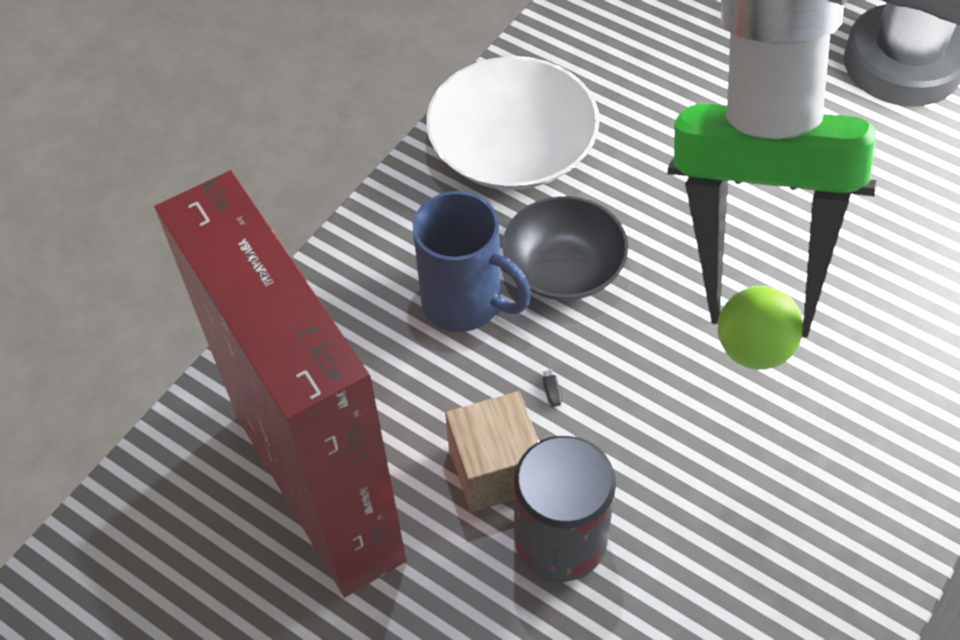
Question: I need to know which of the bowl seen at (512,122) and the can seen at (563,507) is farther from the camera.
a: the can b: the bowl
Answer: b

Question: i need the depth for the box seen at (289,378)
a: 73.8 cm b: 47.8 cm c: 113.9 cm d: 31.0 cm
Answer: a

Question: What's the camera depth reading for the mug seen at (463,279)?
a: 423.6 cm b: 859.7 cm c: 102.9 cm d: 208.8 cm
Answer: c

Question: How far is the spot at pixel (466,118) from me, looking through this camera?
a: 121.6 cm b: 66.4 cm
Answer: a

Question: Between the spot at pixel (487,223) and the spot at pixel (558,44), which is nearer the lens?
a: the spot at pixel (558,44) b: the spot at pixel (487,223)
Answer: b

Question: How far apart, point to point, are the can seen at (563,507) and the bowl seen at (512,122)?
a: 47.5 cm b: 69.5 cm
Answer: a

Question: Which of these two is further from the camera: the spot at pixel (521,379), the spot at pixel (168,193)?
a: the spot at pixel (168,193) b: the spot at pixel (521,379)
Answer: a

